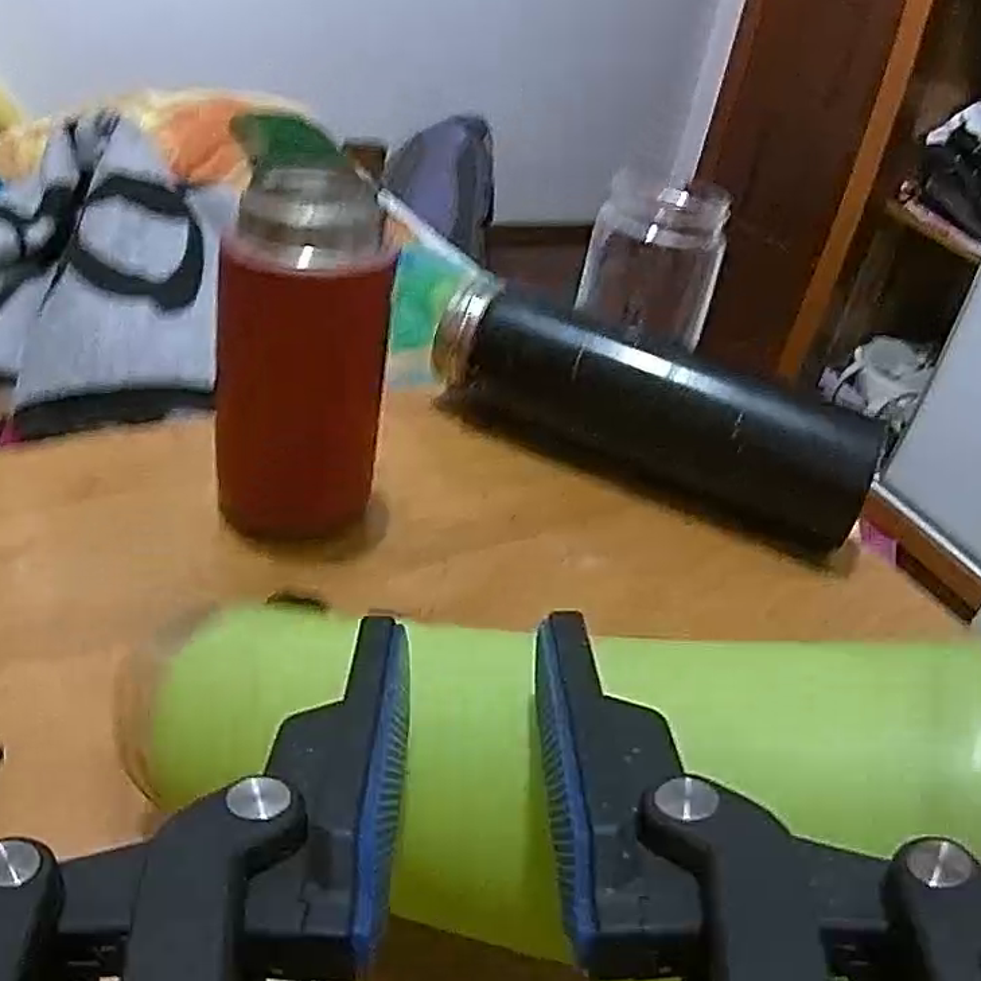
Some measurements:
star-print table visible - False
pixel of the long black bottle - (665, 425)
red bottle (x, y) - (294, 397)
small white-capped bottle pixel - Not visible
